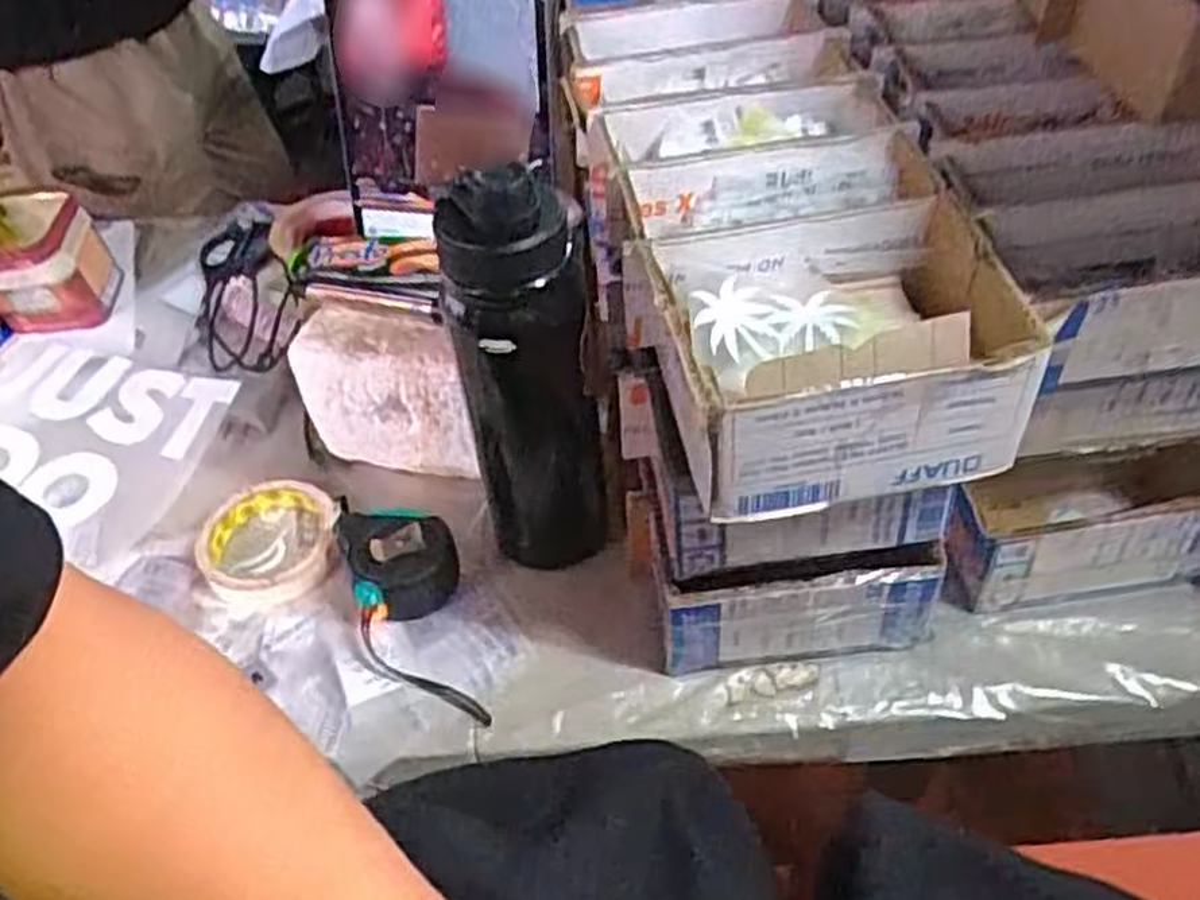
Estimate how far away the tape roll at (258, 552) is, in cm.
67.2
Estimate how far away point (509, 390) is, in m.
0.551
